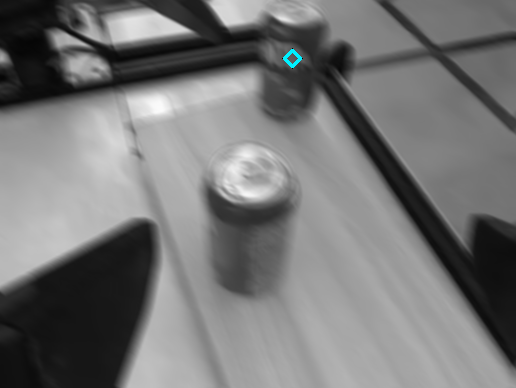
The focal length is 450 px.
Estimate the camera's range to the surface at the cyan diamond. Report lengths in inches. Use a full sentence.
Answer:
The estimated depth of the surface at the cyan diamond from the camera is 17.4 inches.
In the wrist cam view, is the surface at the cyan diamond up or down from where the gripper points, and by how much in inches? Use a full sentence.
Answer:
In the tool frame, the up-or-down offset from the tool line to the surface at the cyan diamond is 0.2 inches up.
